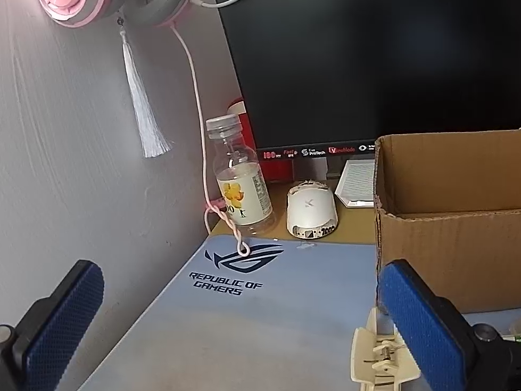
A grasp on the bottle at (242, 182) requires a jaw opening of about 6 cm.
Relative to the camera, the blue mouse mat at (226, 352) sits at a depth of 25 cm.
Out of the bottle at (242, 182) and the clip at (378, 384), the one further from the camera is the bottle.
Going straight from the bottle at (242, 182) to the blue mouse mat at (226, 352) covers 20 cm.
